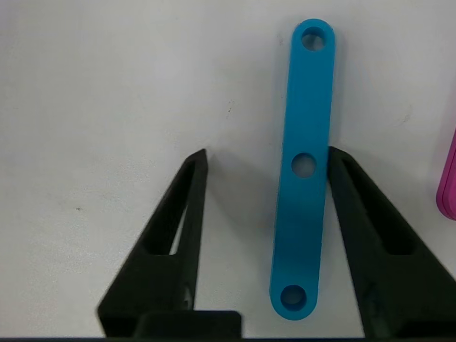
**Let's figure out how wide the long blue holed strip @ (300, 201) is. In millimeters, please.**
18 mm

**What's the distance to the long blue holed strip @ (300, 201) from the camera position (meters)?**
0.120 m

